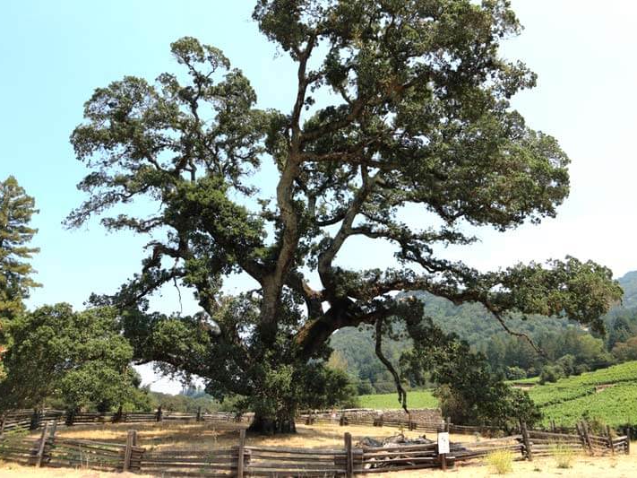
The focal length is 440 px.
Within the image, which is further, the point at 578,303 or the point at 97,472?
the point at 578,303

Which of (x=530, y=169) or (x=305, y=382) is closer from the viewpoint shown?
(x=530, y=169)

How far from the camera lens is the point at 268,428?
17.3m

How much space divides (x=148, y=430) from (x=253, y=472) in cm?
1139

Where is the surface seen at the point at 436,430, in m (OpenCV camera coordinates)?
(6.66, 10.75, 24.95)

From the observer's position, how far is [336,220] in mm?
19109

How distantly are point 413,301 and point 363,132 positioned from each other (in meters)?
6.79

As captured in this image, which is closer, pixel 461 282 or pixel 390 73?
pixel 390 73

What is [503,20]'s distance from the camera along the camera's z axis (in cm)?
1085

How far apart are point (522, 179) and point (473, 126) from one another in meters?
2.12

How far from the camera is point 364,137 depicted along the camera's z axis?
47.3 feet

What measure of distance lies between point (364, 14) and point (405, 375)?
12.0 meters

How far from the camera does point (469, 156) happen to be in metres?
12.3

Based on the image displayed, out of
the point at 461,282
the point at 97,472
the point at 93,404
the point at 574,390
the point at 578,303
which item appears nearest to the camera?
the point at 97,472

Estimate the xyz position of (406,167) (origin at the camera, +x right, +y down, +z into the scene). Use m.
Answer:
(2.68, -2.18, 13.51)

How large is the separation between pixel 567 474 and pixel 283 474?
669 centimetres

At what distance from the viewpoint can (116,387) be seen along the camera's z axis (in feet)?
42.0

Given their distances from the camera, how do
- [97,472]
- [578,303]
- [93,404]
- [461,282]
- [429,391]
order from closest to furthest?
[97,472], [578,303], [461,282], [93,404], [429,391]

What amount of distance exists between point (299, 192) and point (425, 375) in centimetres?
895

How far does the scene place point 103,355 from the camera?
1344 centimetres

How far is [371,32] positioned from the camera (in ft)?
40.9

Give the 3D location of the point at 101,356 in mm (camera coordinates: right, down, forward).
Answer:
(-6571, 3558, 13436)

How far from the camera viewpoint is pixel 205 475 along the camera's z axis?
10.3 metres
